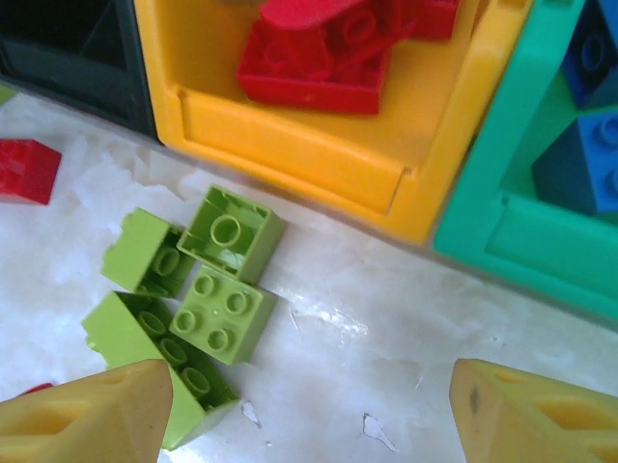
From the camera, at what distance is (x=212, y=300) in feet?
0.51

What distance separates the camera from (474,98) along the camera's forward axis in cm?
9.9

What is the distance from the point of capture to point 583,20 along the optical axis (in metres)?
0.15

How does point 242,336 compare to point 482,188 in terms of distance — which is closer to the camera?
point 482,188

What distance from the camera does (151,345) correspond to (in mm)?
144

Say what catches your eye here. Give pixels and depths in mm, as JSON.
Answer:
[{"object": "green bin", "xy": [502, 222], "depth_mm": 115}, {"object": "orange-yellow bin", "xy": [290, 154], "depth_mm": 142}]

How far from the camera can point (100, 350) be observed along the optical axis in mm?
149

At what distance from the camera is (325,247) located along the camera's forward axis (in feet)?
0.56

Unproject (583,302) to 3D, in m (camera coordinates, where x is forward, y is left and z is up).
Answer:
(0.118, -0.086, -0.021)

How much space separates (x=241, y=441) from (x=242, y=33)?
179 millimetres

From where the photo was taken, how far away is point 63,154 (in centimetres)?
21.8

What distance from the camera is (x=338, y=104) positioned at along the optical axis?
17.2 centimetres

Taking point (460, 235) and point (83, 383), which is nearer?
point (83, 383)

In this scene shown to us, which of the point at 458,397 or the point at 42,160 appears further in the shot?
the point at 42,160

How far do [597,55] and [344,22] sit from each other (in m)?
0.10

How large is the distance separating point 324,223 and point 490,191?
7.9cm

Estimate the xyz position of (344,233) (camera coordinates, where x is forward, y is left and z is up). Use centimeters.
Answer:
(17.1, -1.6, 0.1)
